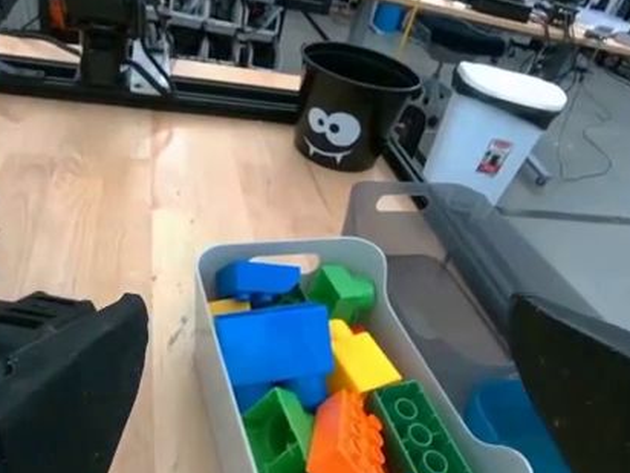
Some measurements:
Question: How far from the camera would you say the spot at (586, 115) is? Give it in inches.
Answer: 160.2

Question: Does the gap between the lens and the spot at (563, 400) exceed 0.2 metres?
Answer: no

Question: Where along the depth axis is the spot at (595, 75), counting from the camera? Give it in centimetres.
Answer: 516.1

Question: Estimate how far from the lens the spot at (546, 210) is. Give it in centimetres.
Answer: 260.4

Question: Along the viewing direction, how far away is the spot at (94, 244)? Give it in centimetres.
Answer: 40.3

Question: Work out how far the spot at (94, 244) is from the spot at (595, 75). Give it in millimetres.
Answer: 5862

